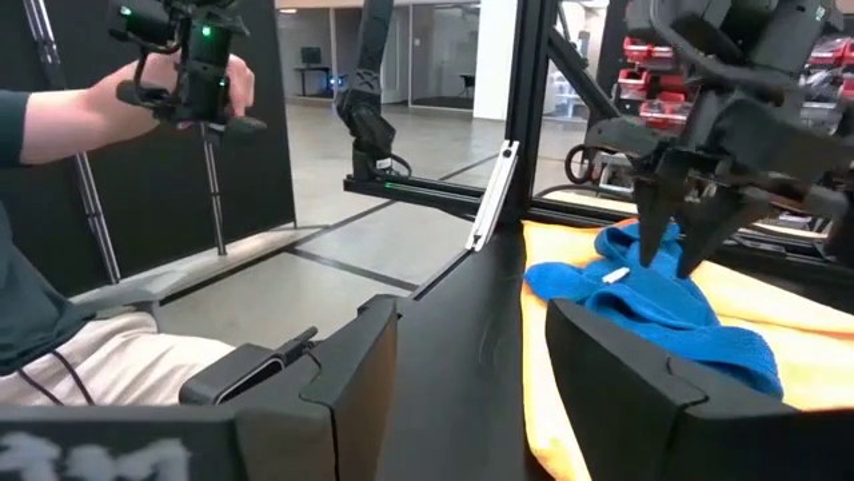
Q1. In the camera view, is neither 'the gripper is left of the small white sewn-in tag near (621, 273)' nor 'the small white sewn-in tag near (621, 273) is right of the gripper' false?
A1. Yes

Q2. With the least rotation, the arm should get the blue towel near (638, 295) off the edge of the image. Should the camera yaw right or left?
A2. Left

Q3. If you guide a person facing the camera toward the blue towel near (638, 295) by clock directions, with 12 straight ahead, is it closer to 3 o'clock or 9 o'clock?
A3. 9 o'clock

